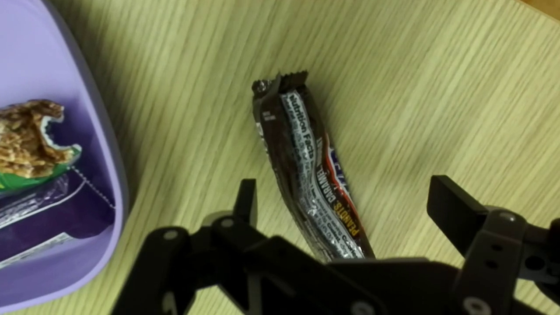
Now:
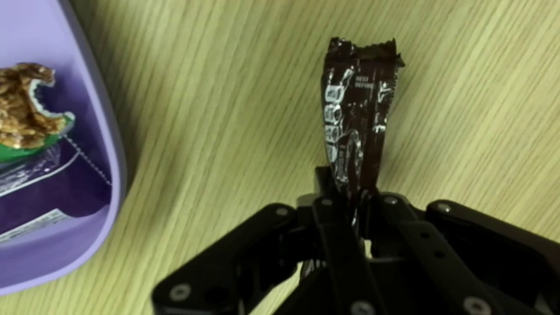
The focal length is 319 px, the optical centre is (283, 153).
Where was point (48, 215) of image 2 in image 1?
[56, 238]
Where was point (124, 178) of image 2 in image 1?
[126, 200]
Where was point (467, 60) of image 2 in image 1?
[443, 95]
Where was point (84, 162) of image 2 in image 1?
[89, 189]
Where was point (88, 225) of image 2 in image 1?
[93, 245]
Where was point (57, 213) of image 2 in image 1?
[65, 236]
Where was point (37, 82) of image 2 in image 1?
[48, 119]
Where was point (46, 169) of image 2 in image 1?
[55, 198]
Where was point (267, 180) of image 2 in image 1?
[259, 202]
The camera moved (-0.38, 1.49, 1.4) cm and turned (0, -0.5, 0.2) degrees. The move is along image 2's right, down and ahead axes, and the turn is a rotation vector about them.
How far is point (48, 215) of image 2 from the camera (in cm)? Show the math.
Same point in image 1: (56, 238)
Lens distortion: small
Corrected for the turn = (56, 238) rotated by (0, 0.5, -0.2) degrees = (60, 238)
Disparity in y = 238 − 215 = 23 px
Pixels from centre = 238 − 153 = 85 px
Depth = (focal length × move down − pixels from centre × move ahead) ÷ disparity = (319 × 1.49 − 85 × 1.4) ÷ 23 = (475.31 − 119) ÷ 23 = 356.31 ÷ 23 = 15.5 cm
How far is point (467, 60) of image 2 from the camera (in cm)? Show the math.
Same point in image 1: (443, 95)
Lens distortion: small
Corrected for the turn = (443, 95) rotated by (0, 0.5, -0.2) degrees = (446, 94)
Disparity in y = 94 − 60 = 34 px
Pixels from centre = 94 − 153 = -59 px
Depth = (focal length × move down − pixels from centre × move ahead) ÷ disparity = (319 × 1.49 − (-59) × 1.4) ÷ 34 = (475.31 − (-82.6)) ÷ 34 = 557.91 ÷ 34 = 16.4 cm
